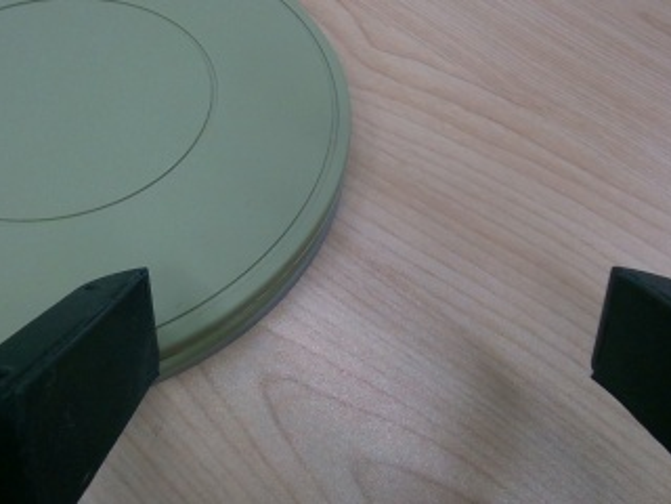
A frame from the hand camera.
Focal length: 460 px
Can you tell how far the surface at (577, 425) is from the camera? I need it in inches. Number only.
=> 4.6
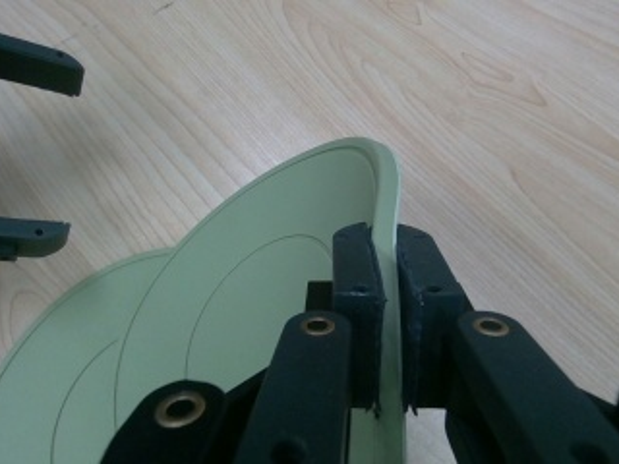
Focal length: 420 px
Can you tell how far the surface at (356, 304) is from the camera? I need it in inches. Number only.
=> 2.9
